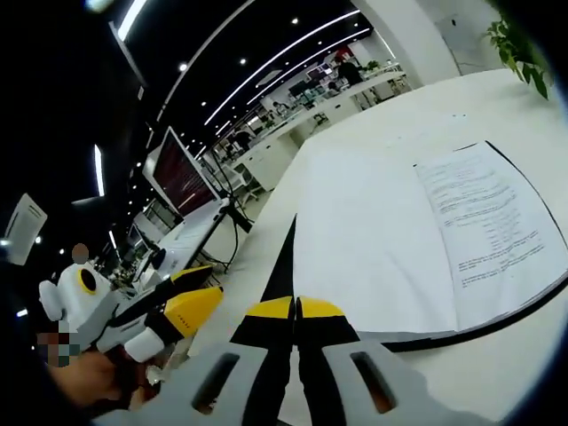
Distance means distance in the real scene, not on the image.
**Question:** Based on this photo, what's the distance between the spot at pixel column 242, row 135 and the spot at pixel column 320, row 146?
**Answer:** around 450.8 centimetres

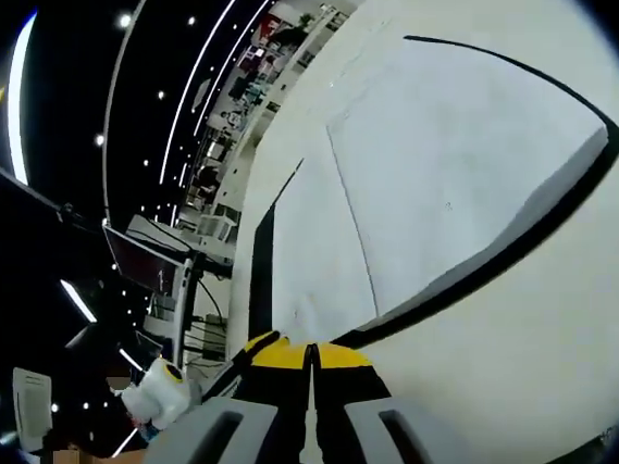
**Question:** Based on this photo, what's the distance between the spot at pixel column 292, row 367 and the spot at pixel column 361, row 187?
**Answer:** around 15.8 centimetres

